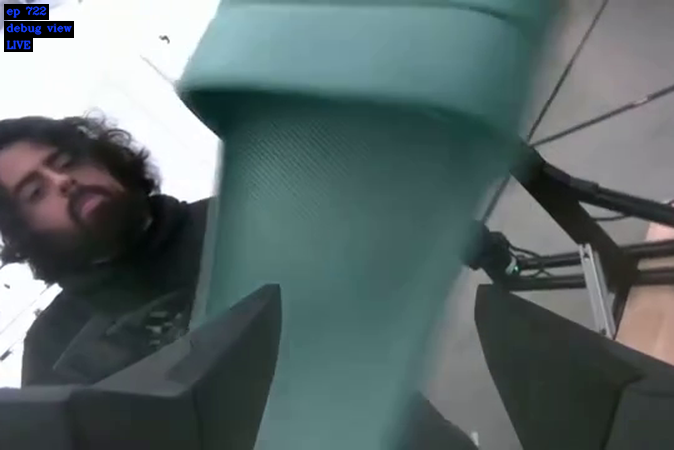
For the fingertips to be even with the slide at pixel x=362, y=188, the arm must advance 4.2cm.
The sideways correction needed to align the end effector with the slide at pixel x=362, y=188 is 0.5cm left.
